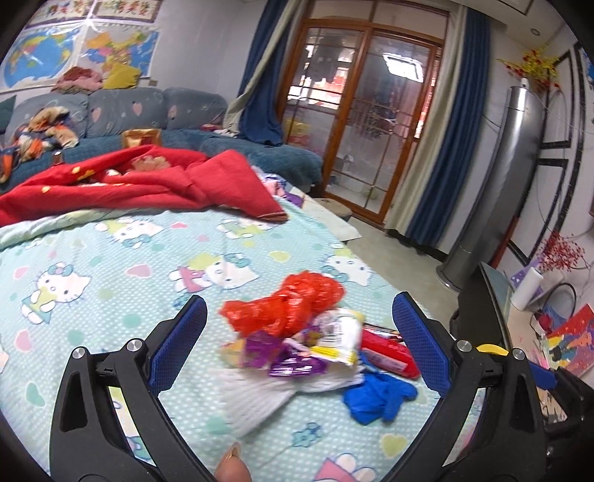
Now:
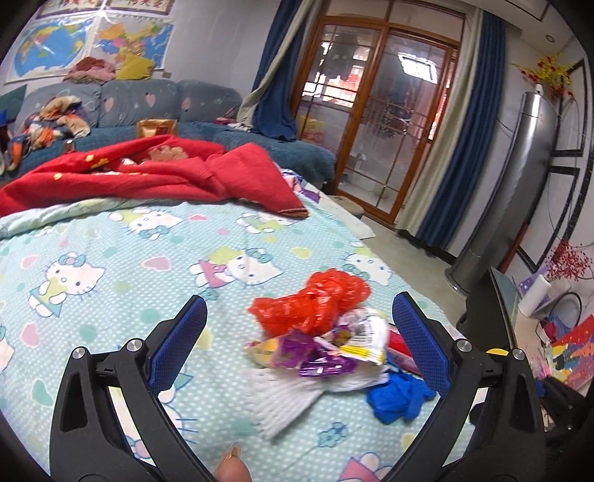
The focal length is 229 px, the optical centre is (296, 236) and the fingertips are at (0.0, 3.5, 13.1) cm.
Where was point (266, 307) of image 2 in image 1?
[234, 309]
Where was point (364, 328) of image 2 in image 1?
[333, 329]
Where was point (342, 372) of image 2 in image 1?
[312, 372]
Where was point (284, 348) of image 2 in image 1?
[247, 349]
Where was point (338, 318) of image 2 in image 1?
[312, 319]
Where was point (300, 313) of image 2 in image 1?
[271, 315]
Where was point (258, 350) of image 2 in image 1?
[229, 351]
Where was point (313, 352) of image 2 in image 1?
[283, 353]
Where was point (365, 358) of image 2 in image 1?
[334, 359]
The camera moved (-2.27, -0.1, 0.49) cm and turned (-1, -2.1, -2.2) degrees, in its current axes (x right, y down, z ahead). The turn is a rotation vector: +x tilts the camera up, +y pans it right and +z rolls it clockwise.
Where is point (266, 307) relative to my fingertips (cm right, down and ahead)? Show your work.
In image 1: (234, 309)
Lens distortion: too large to triangulate
Estimated depth ≈ 18.1 cm
Right of the camera ≈ -2.5 cm
Down from the camera ≈ 5.9 cm
Offset = (right, down, depth) - fingertips = (-2.5, 5.9, 18.1) - (0.0, 3.5, 13.1) = (-2.5, 2.4, 5.0) cm
Would closing now pinch that exact spot? no
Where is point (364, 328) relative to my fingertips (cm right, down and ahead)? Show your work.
In image 1: (333, 329)
Lens distortion: too large to triangulate
Estimated depth ≈ 18.0 cm
Right of the camera ≈ 5.8 cm
Down from the camera ≈ 8.0 cm
Offset = (right, down, depth) - fingertips = (5.8, 8.0, 18.0) - (0.0, 3.5, 13.1) = (5.8, 4.5, 4.9) cm
Would closing now pinch that exact spot? no
